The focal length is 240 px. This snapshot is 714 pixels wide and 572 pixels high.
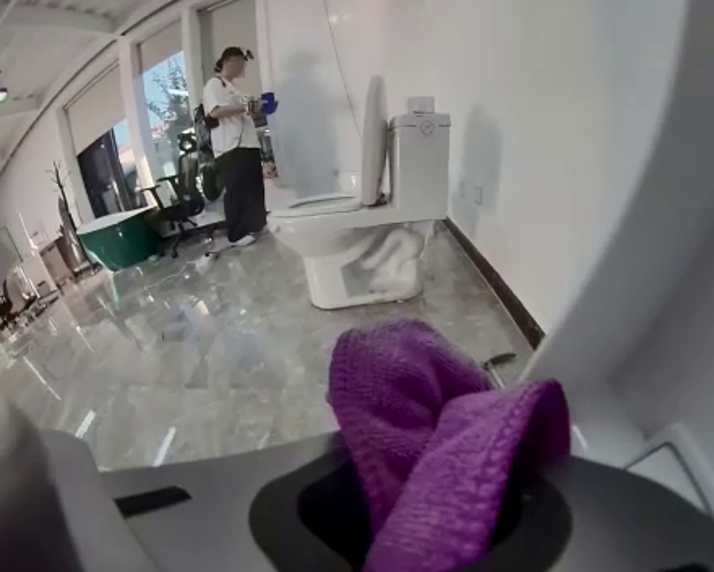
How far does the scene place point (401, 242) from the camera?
1.026 m

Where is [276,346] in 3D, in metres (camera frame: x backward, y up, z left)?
(-0.950, -0.231, 0.316)

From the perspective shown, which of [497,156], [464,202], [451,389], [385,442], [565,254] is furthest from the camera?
[464,202]

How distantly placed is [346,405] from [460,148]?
1636 mm

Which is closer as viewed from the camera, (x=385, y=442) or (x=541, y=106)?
(x=385, y=442)

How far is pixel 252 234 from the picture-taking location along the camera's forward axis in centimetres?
236.7

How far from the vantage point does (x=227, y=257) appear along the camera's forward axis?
2.004m

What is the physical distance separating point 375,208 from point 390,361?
78.4cm

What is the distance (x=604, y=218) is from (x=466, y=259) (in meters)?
0.979

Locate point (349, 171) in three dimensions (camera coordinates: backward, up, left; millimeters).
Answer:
(-2515, 1197, 107)

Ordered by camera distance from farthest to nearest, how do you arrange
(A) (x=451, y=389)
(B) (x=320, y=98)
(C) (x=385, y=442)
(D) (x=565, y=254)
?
(B) (x=320, y=98) > (D) (x=565, y=254) > (A) (x=451, y=389) > (C) (x=385, y=442)

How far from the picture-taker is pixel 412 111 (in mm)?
666

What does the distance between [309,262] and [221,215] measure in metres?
2.387

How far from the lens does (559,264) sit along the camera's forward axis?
1.753 feet

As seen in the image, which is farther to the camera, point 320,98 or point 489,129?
point 320,98

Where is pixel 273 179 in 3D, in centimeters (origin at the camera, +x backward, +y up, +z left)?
(-262.8, 114.8, 93.5)

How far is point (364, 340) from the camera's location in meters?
0.097

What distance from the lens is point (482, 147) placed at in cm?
98.3

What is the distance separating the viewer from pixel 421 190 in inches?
29.92

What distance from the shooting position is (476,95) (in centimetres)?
95.3

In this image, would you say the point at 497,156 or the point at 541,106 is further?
the point at 497,156

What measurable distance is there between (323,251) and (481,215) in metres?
0.788

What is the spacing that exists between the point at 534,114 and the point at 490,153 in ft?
1.230
